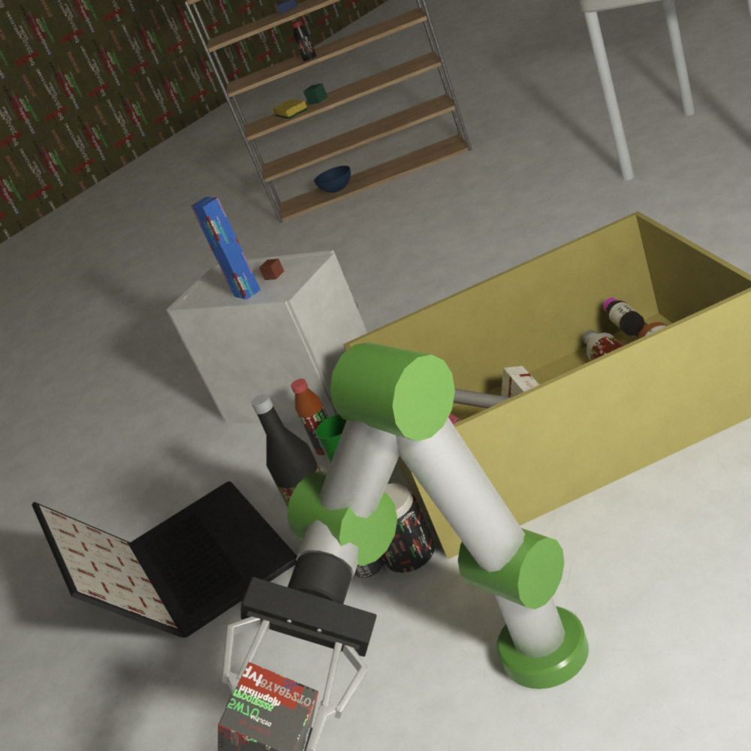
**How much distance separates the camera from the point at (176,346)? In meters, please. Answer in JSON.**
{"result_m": 2.59}

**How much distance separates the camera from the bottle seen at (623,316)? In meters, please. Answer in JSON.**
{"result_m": 1.75}

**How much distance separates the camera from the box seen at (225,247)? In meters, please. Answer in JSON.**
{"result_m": 1.85}

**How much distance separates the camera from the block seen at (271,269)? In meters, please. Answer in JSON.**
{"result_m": 1.93}

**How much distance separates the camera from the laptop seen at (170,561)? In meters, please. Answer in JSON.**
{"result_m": 1.76}

